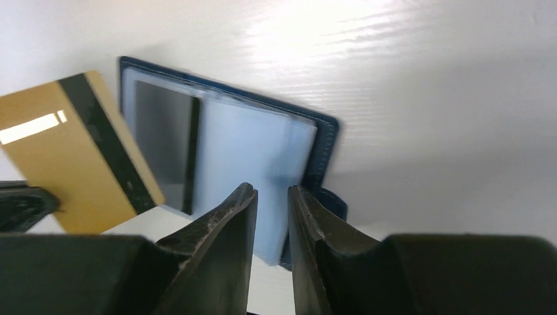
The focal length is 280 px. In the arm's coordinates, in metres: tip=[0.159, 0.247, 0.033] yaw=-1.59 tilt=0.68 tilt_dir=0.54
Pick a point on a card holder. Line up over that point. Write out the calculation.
Card holder: at (203, 88)
Going straight down, the gripper lands at: (282, 180)
Offset right in the image: about -0.056 m
Offset up in the image: about 0.049 m
Image right, in the arm's axes = (cos(yaw), sin(yaw)) = (cos(-1.59), sin(-1.59)) = (-0.019, -1.000)
Image up, in the arm's axes = (-sin(yaw), cos(yaw)) = (1.000, -0.019)
Move = offset right * image right + offset up * image up = -0.056 * (-0.019, -1.000) + 0.049 * (1.000, -0.019) = (0.050, 0.055) m
Target = tip + move = (0.159, 0.247) + (0.050, 0.055) = (0.209, 0.302) m
Length of the move = sqrt(0.050^2 + 0.055^2) = 0.074 m
Lined up before the move (within 0.02 m)? 0.074 >= 0.02, so no
